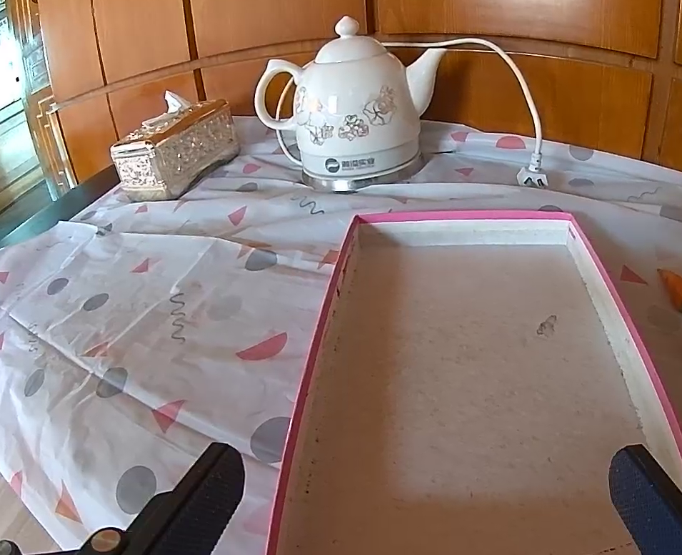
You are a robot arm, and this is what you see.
Question: Find the depth of the spot at pixel x=627, y=229.
Answer: About 33.6 centimetres

Question: What distance separates the spot at pixel x=483, y=18 from the camera?
Answer: About 45.4 centimetres

Question: Estimate the real-world distance between the bare pink tray at pixel x=315, y=369 and the spot at pixel x=241, y=350.
Answer: About 8.3 centimetres

